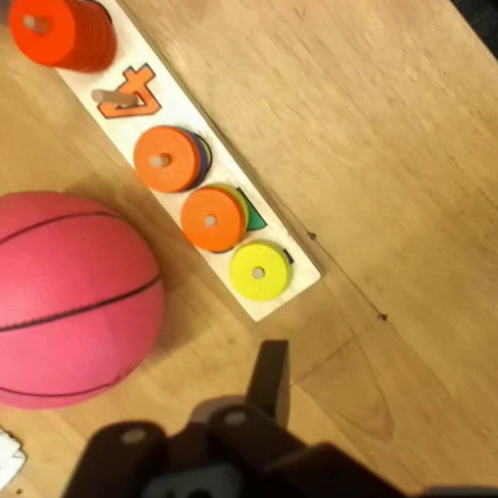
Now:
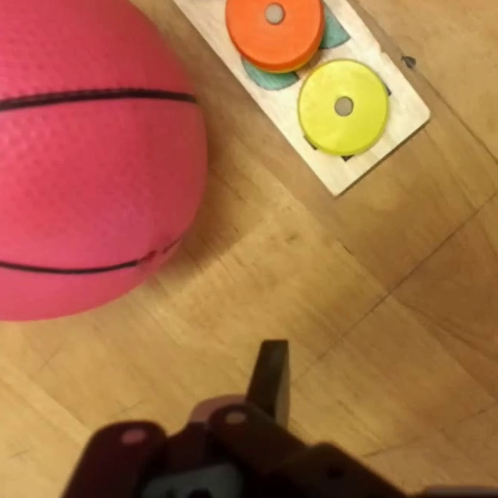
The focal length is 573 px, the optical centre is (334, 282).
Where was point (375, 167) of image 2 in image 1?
[284, 305]
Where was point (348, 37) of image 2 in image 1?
[266, 224]
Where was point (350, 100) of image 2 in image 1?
[262, 269]
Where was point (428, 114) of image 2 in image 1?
[319, 275]
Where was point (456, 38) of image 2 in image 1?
[344, 222]
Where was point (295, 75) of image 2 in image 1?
[230, 245]
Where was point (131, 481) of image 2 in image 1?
on the gripper
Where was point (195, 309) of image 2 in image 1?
[165, 379]
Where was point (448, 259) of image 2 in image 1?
[336, 365]
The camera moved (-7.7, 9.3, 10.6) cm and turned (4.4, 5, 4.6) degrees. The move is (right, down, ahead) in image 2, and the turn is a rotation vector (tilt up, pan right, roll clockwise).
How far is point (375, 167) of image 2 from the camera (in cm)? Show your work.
Same point in image 1: (284, 305)
Lens distortion: small
Without the rotation = (284, 305) rotated by (-4.4, -5, -4.6) degrees = (236, 356)
Shift in y = 356 − 167 = 189 px
Pixels from centre = 356 − 282 = 74 px
Depth = (focal length × move down − pixels from centre × move ahead) ÷ shift = (573 × 9.3 − 74 × 10.6) ÷ 189 = (5328.9 − 784.4) ÷ 189 = 4544.5 ÷ 189 = 24.0 cm
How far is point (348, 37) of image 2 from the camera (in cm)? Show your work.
Same point in image 1: (266, 224)
Lens distortion: small
Without the rotation = (266, 224) rotated by (-4.4, -5, -4.6) degrees = (212, 275)
Shift in y = 275 − 37 = 238 px
Pixels from centre = 275 − 282 = -7 px
Depth = (focal length × move down − pixels from centre × move ahead) ÷ shift = (573 × 9.3 − (-7) × 10.6) ÷ 238 = (5328.9 − (-74.2)) ÷ 238 = 5403.1 ÷ 238 = 22.7 cm
